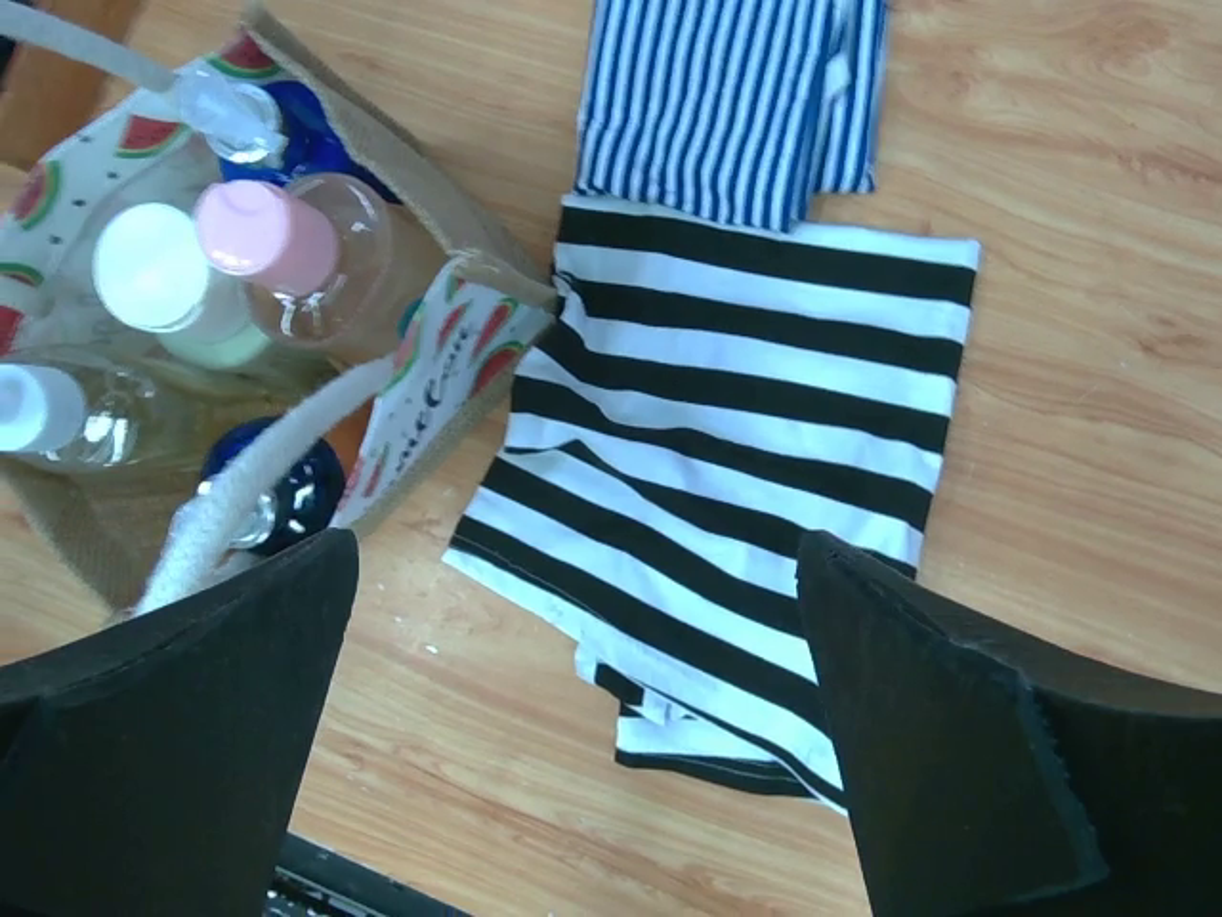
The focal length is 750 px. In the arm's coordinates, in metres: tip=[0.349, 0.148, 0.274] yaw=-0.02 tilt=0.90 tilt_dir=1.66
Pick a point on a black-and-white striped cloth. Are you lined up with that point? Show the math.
Black-and-white striped cloth: pixel (736, 390)
Going straight down, the gripper lands at: (656, 503)
Offset right in the picture ~ 0.041 m
Offset up in the picture ~ 0.059 m
Picture right, in the arm's axes = (cos(yaw), sin(yaw)) = (cos(-0.02), sin(-0.02)) = (1.000, -0.020)
Picture up, in the arm's axes = (-sin(yaw), cos(yaw)) = (0.020, 1.000)
Move = offset right * picture right + offset up * picture up = 0.041 * (1.000, -0.020) + 0.059 * (0.020, 1.000) = (0.042, 0.058) m
Goal = tip + move = (0.349, 0.148) + (0.042, 0.058) = (0.391, 0.206) m
Distance to move = sqrt(0.042**2 + 0.058**2) = 0.072 m
Lined up (within 0.02 m)? 0.072 >= 0.02, so no
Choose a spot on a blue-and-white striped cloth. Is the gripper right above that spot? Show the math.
Blue-and-white striped cloth: pixel (728, 113)
Going straight down, the gripper lands at: (656, 503)
Offset right in the picture ~ 0.037 m
Offset up in the picture ~ 0.198 m
Picture right, in the arm's axes = (cos(yaw), sin(yaw)) = (cos(-0.02), sin(-0.02)) = (1.000, -0.020)
Picture up, in the arm's axes = (-sin(yaw), cos(yaw)) = (0.020, 1.000)
Move = offset right * picture right + offset up * picture up = 0.037 * (1.000, -0.020) + 0.198 * (0.020, 1.000) = (0.041, 0.197) m
Goal = tip + move = (0.349, 0.148) + (0.041, 0.197) = (0.390, 0.345) m
Distance to move = sqrt(0.041**2 + 0.197**2) = 0.201 m
Lined up (within 0.02 m)? 0.201 >= 0.02, so no
